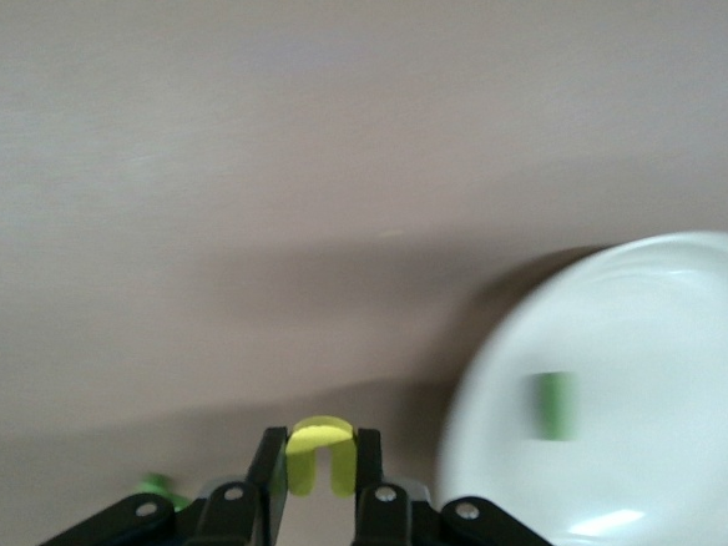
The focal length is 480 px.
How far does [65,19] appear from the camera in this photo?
180mm

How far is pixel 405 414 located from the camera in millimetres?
218

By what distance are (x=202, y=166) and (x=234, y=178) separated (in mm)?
14

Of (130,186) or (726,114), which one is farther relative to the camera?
(726,114)

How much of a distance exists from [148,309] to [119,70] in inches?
3.71

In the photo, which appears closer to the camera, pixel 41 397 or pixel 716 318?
pixel 41 397

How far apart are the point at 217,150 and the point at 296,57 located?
0.159 ft

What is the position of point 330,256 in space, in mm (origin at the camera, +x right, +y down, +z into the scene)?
(-14, -7, 205)

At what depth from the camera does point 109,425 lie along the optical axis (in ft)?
0.655

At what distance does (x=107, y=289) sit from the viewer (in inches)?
7.61

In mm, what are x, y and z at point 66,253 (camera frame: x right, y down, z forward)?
(-119, -8, 189)

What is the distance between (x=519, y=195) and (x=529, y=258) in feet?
0.095

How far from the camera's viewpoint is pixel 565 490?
23.2cm

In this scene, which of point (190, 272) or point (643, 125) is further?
point (643, 125)

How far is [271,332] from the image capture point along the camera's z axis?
0.205 metres

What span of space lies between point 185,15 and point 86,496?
0.203 metres

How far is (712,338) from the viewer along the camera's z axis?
9.11 inches

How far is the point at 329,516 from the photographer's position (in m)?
0.219

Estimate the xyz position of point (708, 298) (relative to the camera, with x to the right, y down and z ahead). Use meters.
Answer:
(0.160, 0.012, 0.225)

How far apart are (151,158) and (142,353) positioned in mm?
80

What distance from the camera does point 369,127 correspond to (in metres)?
0.202
